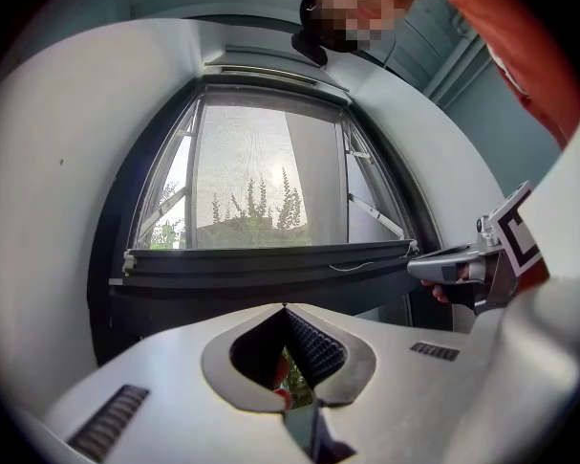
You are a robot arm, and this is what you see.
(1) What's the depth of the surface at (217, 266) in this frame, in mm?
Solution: 192 mm
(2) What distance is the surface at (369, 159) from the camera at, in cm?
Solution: 50.0 cm
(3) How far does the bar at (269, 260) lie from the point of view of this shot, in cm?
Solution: 21.6 cm
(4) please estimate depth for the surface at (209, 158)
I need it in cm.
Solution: 49.2 cm
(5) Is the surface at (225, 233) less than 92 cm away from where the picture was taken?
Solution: Yes
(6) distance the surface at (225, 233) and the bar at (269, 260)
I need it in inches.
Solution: 15.2 in
